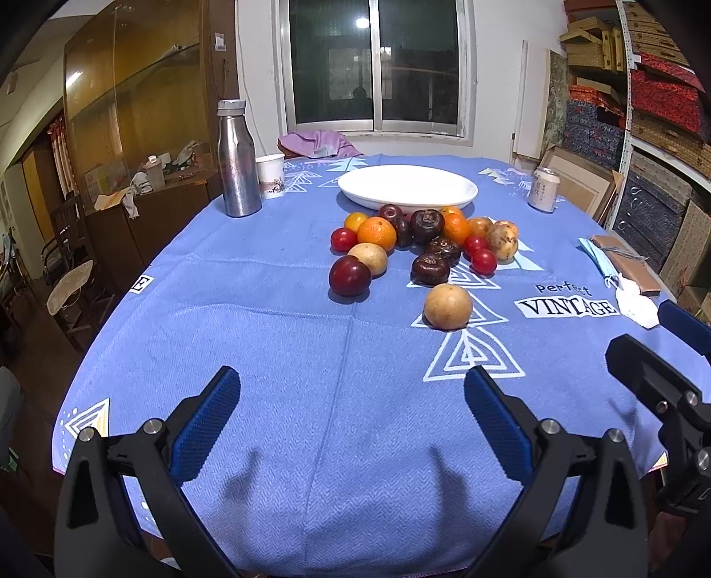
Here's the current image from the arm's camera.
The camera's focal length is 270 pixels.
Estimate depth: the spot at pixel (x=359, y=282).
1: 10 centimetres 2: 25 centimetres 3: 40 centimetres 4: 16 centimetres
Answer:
2
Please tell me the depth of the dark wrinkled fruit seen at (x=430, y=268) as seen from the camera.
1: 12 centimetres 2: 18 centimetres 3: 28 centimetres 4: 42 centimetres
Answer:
3
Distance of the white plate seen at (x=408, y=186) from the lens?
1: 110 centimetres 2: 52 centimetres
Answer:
2
